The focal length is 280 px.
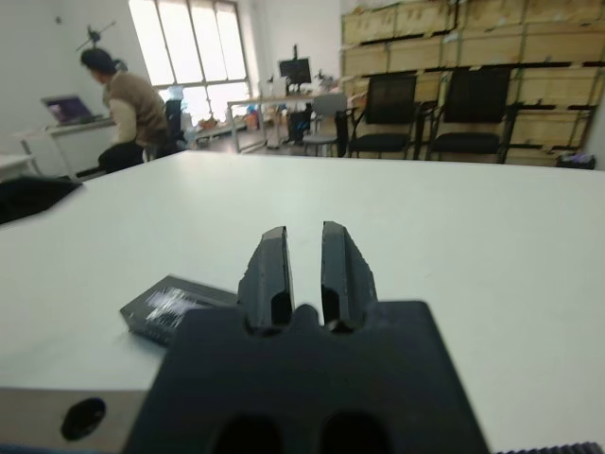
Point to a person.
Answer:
(117, 104)

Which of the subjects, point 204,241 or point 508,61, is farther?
point 508,61

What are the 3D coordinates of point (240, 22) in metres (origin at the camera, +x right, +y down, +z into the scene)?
(-1.141, -3.499, 4.420)

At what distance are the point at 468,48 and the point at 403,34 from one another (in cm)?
57.6

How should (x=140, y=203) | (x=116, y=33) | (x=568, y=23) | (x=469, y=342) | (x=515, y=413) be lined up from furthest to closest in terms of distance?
(x=116, y=33), (x=568, y=23), (x=140, y=203), (x=469, y=342), (x=515, y=413)

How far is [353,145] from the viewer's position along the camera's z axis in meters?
2.315

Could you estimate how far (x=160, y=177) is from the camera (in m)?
0.681

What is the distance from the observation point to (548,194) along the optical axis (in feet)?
1.397

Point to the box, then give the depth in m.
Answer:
[171,307], 0.241 m

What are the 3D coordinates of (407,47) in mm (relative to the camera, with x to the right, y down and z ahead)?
(846, -1728, 2476)

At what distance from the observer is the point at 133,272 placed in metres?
0.332

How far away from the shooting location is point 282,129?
4021 mm

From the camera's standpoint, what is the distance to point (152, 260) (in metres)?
0.354

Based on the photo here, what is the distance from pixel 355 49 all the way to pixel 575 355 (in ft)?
10.468

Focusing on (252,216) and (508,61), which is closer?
(252,216)

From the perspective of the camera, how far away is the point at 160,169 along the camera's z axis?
0.738 m

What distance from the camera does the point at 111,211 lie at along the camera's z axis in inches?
20.29

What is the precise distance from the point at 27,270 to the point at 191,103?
4.660 meters

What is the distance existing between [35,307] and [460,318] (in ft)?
1.384
